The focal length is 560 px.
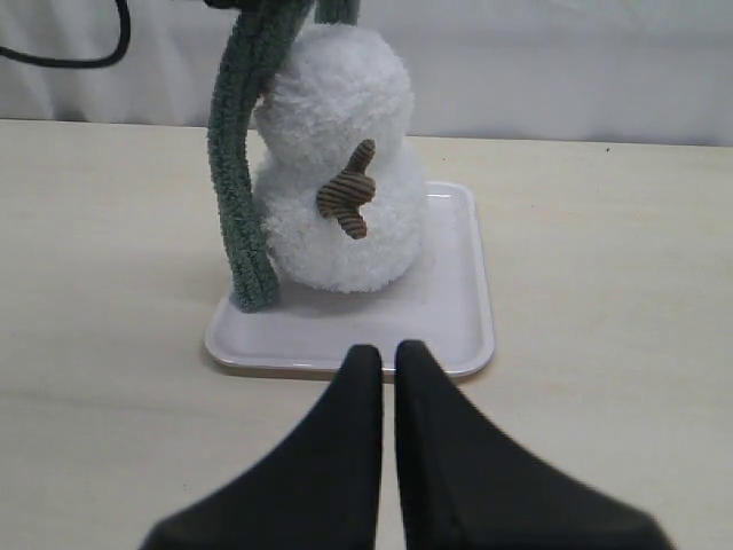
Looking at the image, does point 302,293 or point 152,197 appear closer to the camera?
point 302,293

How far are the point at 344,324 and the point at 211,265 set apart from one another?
139 millimetres

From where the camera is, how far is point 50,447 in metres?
0.328

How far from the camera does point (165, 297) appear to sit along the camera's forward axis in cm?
44.1

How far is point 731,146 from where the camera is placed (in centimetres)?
64.8

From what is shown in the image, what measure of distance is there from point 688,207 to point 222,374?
1.470ft

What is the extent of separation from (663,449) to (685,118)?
457mm

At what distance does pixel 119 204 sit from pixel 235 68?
0.313 m

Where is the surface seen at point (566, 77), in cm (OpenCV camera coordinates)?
(22.5, -19.6, 63.5)

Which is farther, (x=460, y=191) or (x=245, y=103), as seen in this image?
(x=460, y=191)

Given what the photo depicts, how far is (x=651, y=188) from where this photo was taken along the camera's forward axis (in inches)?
22.39

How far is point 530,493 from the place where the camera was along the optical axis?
6.1cm

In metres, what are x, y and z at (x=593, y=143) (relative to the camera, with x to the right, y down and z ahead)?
(0.267, -0.127, 0.665)

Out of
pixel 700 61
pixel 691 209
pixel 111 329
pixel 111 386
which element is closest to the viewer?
pixel 111 386

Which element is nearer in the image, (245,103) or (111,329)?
(245,103)

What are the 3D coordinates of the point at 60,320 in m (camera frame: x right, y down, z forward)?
(-0.226, 0.050, 0.422)

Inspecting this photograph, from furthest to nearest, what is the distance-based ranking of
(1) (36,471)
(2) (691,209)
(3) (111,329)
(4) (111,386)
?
(2) (691,209), (3) (111,329), (4) (111,386), (1) (36,471)

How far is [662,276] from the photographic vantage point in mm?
448

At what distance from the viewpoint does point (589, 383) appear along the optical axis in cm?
35.8

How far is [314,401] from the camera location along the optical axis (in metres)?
0.352

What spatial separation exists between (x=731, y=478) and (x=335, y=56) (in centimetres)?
32.4

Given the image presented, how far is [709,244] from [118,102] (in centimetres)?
69.3

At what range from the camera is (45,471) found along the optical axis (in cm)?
31.5
